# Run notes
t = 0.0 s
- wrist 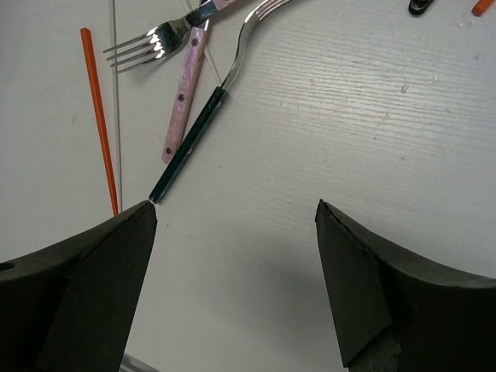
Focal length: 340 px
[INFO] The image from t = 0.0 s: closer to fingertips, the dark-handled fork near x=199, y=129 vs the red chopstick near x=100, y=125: dark-handled fork
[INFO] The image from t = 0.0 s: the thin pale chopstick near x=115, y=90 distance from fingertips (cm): 22.1
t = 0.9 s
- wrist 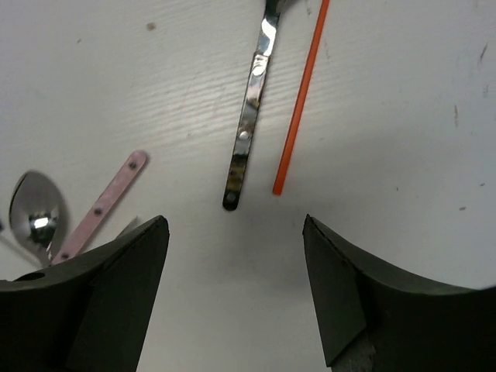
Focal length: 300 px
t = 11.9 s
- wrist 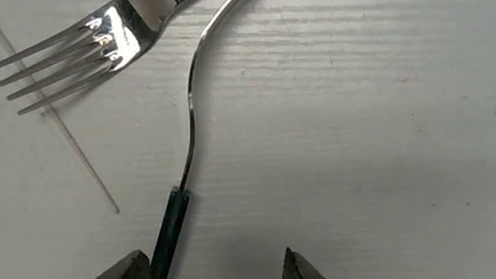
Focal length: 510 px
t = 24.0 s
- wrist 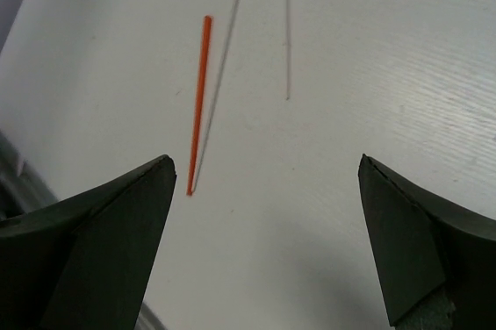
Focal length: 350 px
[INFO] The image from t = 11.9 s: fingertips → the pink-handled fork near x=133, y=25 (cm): 11.0
